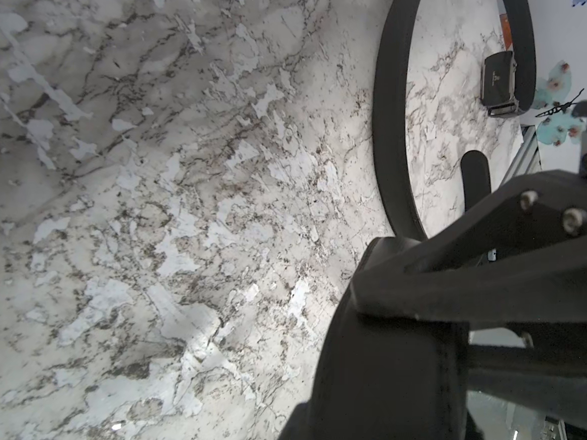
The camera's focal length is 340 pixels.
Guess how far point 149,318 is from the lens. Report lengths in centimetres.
19.3
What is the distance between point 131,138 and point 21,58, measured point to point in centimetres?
4.5
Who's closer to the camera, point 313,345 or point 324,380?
point 324,380
